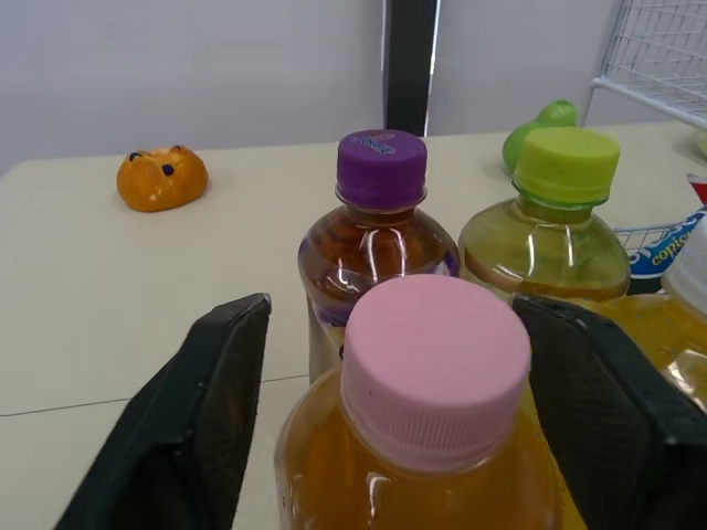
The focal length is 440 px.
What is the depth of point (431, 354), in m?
0.07
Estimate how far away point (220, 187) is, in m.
0.47
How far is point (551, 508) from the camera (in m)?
0.08
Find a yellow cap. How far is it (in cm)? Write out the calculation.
Position in the image: (566, 166)
Edges: (521, 152), (612, 177)
Apparent size = √((612 − 521)² + (177 − 152)²) = 94 px
Physical size ≈ 2.7 cm
Distance = focal length × physical size / apparent size = 440 × 2.7 / 94 = 12.6 cm
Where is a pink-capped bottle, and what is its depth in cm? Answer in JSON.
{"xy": [413, 436], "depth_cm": 6.4}
